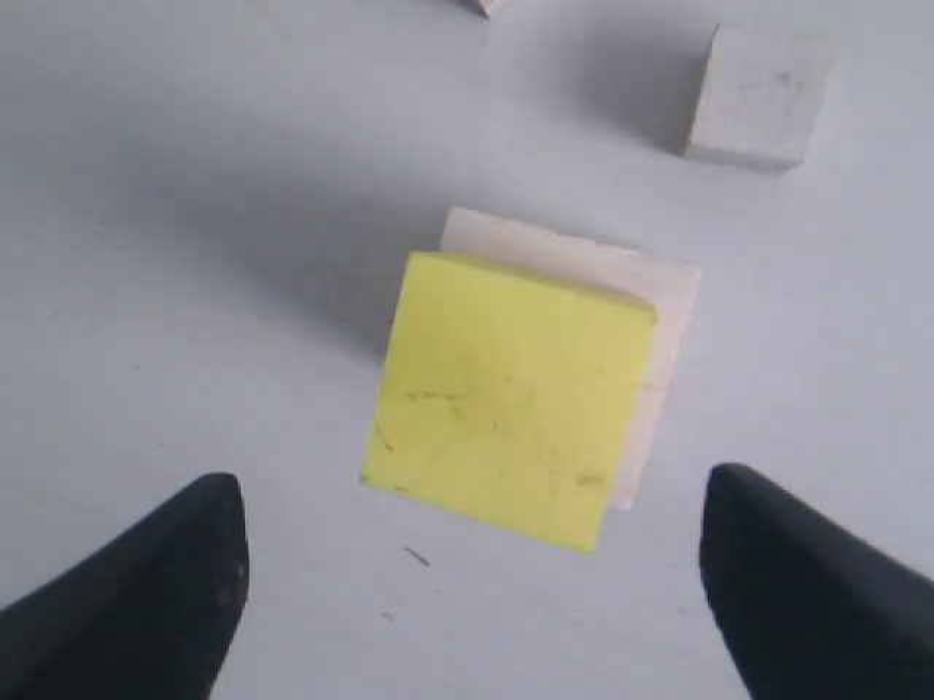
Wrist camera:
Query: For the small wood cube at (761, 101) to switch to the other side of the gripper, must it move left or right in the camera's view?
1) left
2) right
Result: 1) left
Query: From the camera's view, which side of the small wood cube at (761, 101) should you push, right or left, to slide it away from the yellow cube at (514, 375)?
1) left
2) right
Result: 1) left
